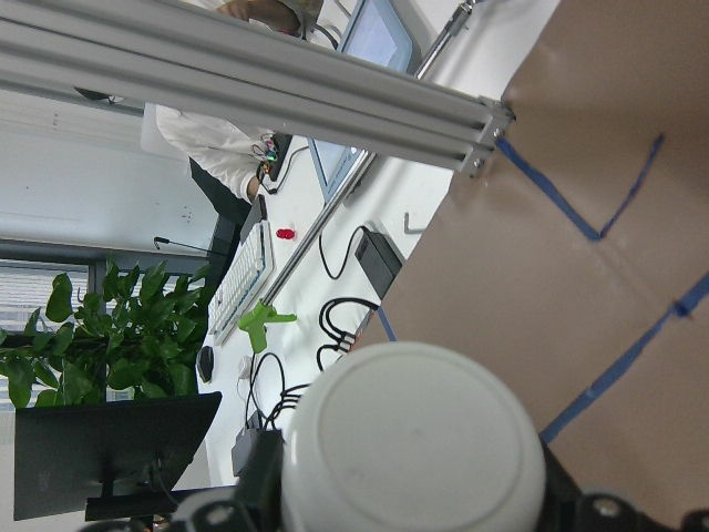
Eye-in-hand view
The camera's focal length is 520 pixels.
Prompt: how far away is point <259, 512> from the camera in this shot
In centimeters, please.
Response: 11.5

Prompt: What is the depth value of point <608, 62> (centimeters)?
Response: 37.6

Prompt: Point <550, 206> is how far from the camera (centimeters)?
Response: 41.2

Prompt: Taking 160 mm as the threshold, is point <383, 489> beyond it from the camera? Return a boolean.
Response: False

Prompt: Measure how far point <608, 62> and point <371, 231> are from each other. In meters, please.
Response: 0.454

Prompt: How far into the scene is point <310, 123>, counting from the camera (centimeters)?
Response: 38.4

